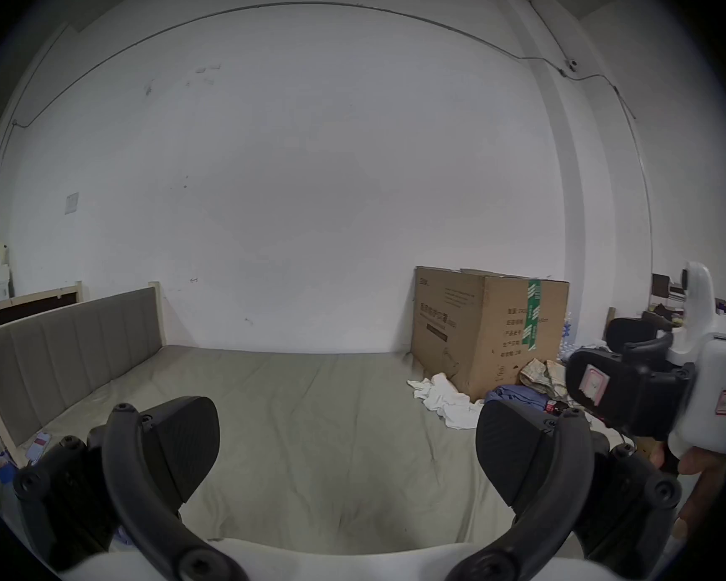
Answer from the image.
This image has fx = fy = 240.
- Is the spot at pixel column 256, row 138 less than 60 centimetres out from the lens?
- Nope.
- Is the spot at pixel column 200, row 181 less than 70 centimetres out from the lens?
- Nope.
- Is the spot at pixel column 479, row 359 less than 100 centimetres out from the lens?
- Yep.
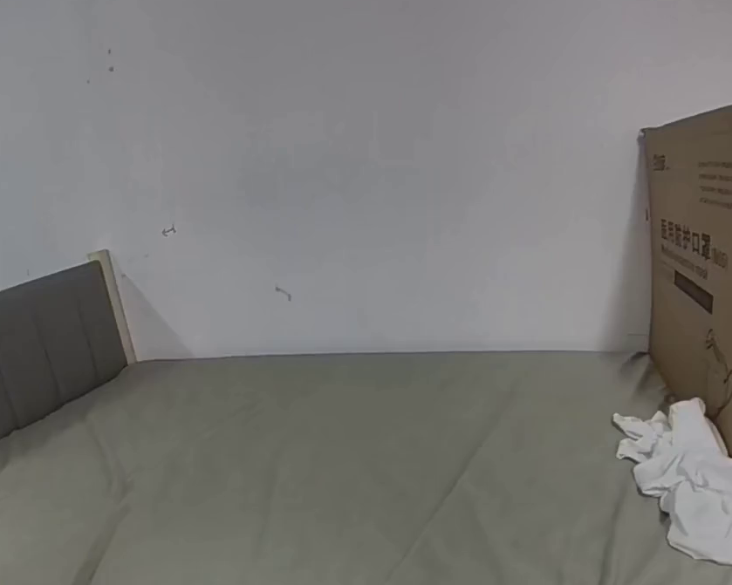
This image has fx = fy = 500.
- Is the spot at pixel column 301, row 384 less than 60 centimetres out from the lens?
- Nope.
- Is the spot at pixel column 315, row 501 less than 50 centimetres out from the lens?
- Nope.
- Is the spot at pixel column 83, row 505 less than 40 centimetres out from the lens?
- Nope.
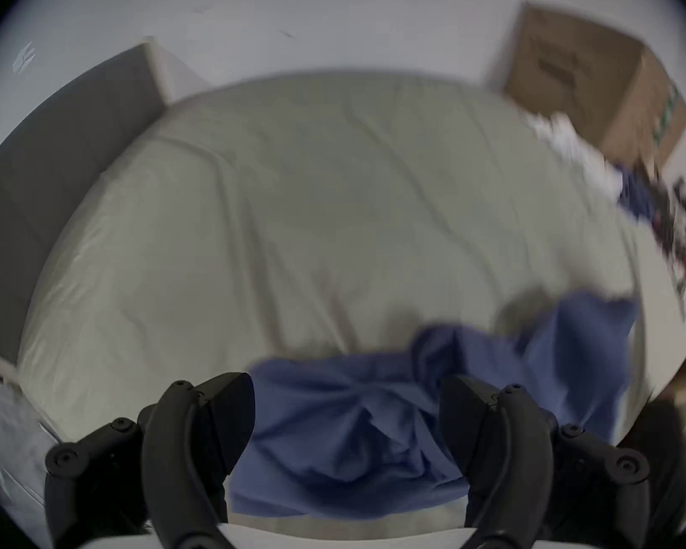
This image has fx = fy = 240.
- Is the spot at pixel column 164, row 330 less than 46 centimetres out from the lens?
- Yep.
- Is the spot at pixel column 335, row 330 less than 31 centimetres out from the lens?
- Yep.
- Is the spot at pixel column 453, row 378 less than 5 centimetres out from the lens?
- Nope.
